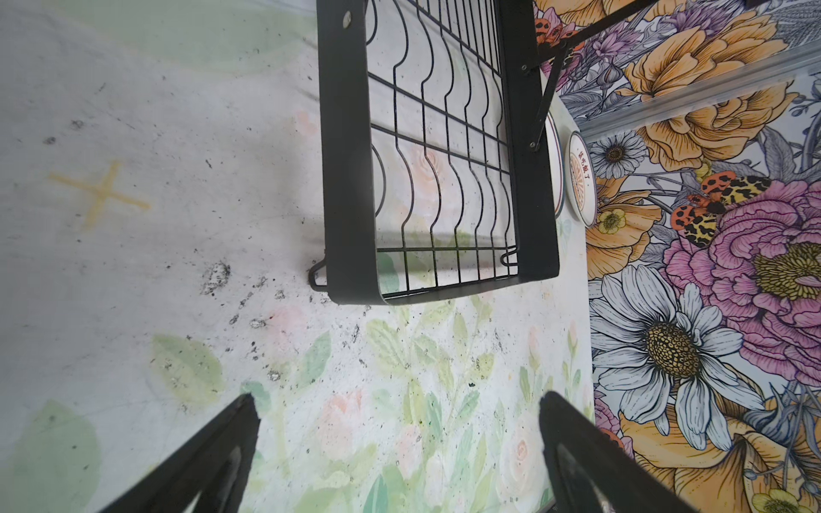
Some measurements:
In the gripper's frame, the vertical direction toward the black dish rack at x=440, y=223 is down.
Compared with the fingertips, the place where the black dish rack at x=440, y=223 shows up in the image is higher.
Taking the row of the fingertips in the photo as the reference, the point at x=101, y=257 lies above it.
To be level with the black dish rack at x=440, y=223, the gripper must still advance 0.204 m.
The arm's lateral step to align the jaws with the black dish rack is 0.043 m right.
